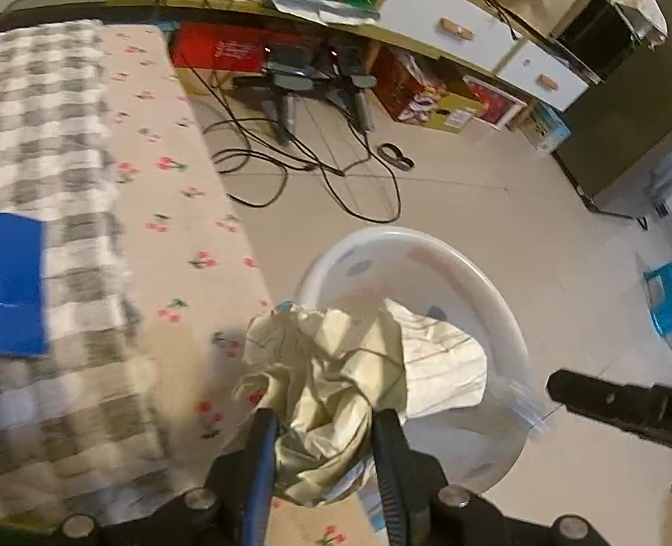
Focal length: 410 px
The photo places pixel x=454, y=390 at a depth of 12.6 cm.
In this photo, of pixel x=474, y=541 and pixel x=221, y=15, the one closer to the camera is pixel x=474, y=541.
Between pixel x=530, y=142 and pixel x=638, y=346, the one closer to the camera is pixel x=638, y=346.
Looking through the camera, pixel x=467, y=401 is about 12.9 cm away.
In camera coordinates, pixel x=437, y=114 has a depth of 104.0 cm.
